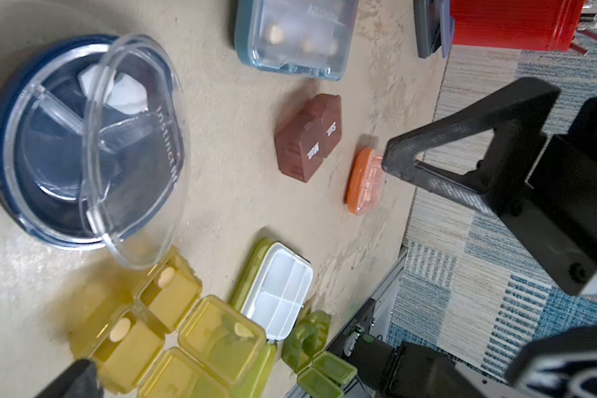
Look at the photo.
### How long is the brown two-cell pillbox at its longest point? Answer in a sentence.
I'd put the brown two-cell pillbox at 2.5 inches.

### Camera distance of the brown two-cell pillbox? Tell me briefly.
9.5 inches or so.

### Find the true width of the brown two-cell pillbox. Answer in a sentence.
My estimate is 1.6 inches.

